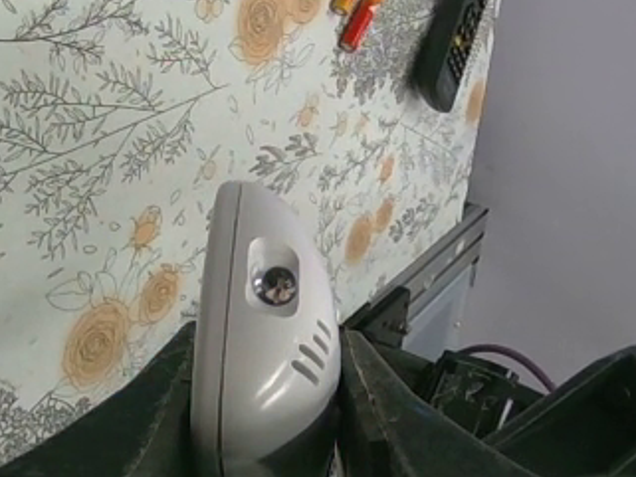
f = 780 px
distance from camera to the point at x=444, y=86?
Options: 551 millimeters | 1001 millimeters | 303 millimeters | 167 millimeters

551 millimeters

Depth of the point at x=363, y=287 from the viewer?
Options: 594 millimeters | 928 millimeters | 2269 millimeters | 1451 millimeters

594 millimeters

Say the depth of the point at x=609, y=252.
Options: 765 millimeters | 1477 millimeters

765 millimeters

